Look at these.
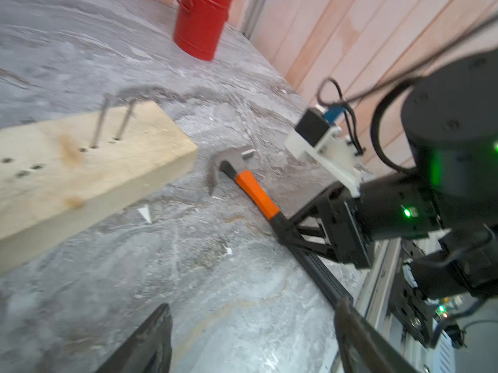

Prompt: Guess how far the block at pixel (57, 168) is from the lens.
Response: 160 millimetres

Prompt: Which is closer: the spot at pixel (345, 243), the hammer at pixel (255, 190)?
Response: the spot at pixel (345, 243)

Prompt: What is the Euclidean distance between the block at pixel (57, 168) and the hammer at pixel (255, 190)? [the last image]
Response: 193 millimetres

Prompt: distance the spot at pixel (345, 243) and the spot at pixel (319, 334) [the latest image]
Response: 106 millimetres

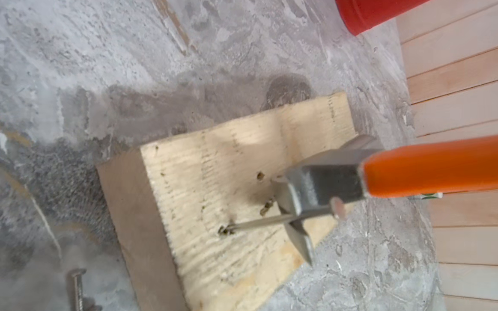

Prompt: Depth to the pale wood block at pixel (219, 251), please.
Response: 114 millimetres

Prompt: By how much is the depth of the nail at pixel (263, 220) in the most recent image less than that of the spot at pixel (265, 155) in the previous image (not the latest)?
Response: 233 millimetres

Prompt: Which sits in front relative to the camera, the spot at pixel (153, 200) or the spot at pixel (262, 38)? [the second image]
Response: the spot at pixel (153, 200)

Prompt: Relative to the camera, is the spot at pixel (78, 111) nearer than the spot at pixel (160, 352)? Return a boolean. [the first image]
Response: false

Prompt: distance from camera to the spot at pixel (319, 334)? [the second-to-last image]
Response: 222 millimetres

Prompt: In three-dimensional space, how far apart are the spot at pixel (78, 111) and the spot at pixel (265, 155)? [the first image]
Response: 251 millimetres

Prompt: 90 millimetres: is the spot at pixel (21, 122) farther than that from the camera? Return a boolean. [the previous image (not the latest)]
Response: true

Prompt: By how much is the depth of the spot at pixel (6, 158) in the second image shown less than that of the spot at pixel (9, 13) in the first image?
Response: 185 millimetres

